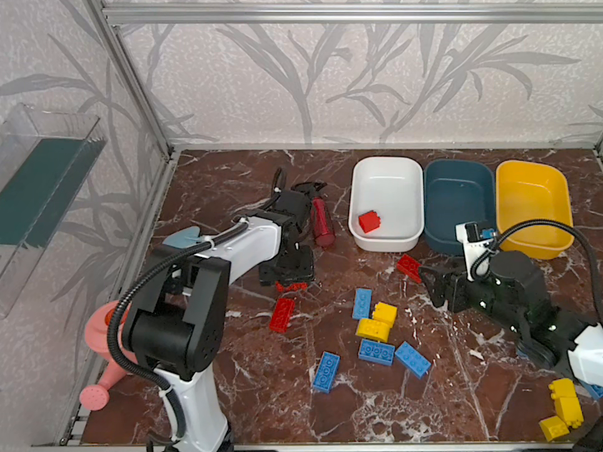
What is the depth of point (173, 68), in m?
1.08
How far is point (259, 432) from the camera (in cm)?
79.5
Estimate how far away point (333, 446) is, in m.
0.78
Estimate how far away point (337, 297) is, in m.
0.96
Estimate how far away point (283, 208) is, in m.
0.81
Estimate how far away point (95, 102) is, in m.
0.97
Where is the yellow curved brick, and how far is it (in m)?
(378, 330), 0.895 m
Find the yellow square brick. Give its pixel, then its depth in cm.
(382, 311), 90.7 cm
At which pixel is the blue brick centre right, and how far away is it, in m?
(418, 364), 0.856 m
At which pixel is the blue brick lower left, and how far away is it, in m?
(324, 379), 0.832 m
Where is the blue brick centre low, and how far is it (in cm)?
(379, 352), 86.3 cm
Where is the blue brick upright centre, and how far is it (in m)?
(363, 297), 0.956 m
